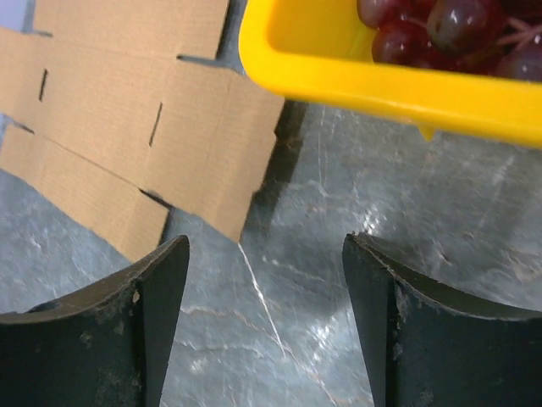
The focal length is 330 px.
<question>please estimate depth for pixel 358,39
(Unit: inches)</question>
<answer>5.7 in</answer>
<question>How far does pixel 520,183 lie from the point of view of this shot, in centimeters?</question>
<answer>12.1 cm</answer>
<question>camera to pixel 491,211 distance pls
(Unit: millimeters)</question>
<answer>125 mm</answer>
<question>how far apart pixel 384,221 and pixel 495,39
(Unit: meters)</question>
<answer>0.076 m</answer>
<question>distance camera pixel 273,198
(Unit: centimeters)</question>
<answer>17.6 cm</answer>
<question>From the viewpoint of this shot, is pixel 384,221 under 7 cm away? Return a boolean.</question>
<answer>false</answer>
